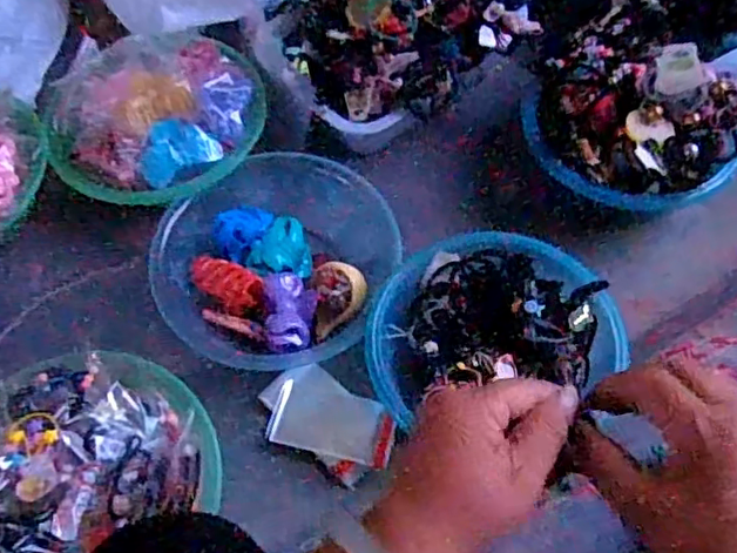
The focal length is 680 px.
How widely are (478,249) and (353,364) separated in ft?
0.544

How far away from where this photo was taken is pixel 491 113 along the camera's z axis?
0.749m

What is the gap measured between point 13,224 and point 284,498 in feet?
1.306

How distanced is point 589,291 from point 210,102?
43.0 centimetres

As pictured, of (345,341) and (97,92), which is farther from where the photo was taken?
(97,92)

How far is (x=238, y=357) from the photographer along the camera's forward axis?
662 mm

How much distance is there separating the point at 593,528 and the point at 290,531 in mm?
363

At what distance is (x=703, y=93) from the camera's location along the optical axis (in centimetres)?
69.7

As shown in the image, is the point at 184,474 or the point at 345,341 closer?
the point at 184,474

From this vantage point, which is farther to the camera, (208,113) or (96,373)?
(208,113)

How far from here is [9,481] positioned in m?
0.499

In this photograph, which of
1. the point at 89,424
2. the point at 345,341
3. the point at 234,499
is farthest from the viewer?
the point at 345,341

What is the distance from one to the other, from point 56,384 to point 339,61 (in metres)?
0.440

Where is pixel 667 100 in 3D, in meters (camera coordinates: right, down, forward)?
(0.300, -0.176, 0.708)

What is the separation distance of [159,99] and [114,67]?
3.99 inches

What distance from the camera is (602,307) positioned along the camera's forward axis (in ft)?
2.039

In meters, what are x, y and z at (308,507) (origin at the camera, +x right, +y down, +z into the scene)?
(-0.057, 0.216, 0.623)

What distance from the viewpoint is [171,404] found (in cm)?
59.2

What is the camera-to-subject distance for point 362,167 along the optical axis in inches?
28.90

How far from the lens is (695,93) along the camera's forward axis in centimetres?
69.7

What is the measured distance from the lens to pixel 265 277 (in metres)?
0.689

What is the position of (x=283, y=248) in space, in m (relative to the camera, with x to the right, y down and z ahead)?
(-0.090, -0.028, 0.715)

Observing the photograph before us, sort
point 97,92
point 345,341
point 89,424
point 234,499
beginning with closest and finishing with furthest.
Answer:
1. point 89,424
2. point 234,499
3. point 345,341
4. point 97,92
